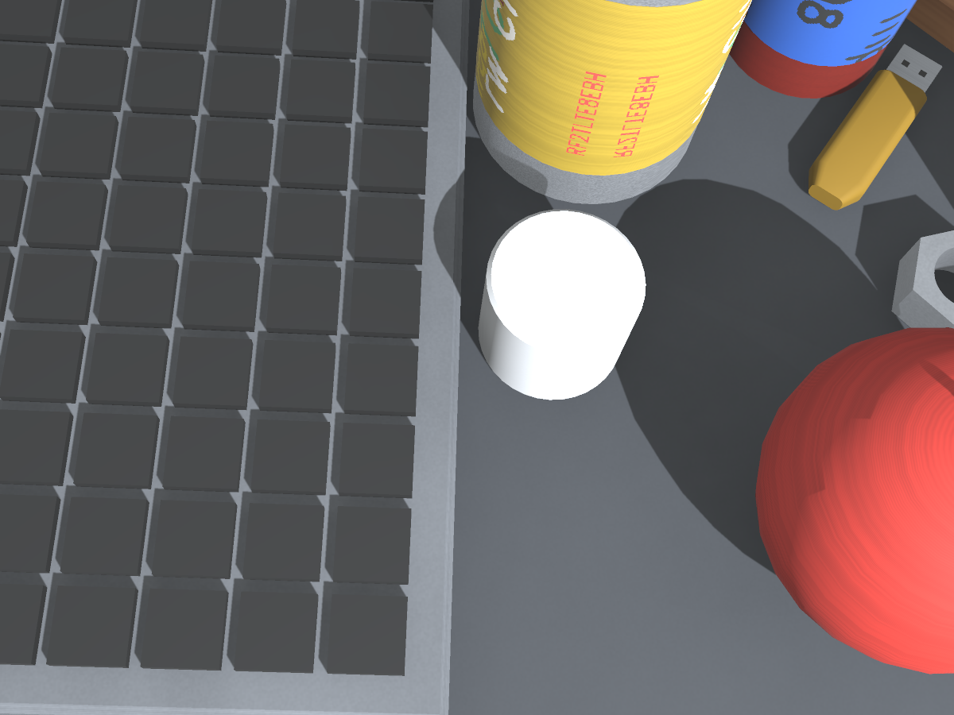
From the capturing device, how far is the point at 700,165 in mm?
307

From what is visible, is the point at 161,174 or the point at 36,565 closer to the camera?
the point at 36,565

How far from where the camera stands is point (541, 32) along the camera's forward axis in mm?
245

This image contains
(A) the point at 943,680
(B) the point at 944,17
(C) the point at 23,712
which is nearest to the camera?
(C) the point at 23,712

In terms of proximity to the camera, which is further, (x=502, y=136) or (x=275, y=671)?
(x=502, y=136)

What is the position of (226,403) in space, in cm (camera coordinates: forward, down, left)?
(25.9, 1.0, 5.6)

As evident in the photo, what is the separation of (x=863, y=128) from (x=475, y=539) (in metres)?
0.148

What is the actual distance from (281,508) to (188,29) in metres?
0.127

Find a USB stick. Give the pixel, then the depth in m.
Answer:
(871,129), 0.304 m

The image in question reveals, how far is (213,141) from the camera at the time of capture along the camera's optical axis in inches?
11.12

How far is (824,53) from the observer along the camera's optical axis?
0.298 metres

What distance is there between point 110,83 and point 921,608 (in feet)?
0.719

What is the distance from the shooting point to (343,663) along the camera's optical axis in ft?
0.789

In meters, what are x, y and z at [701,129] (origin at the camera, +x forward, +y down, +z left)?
(0.312, -0.061, -0.060)

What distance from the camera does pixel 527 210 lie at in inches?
11.80

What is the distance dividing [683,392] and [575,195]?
5.8 centimetres

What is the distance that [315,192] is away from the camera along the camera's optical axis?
28.2 centimetres

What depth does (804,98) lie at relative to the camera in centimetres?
31.7
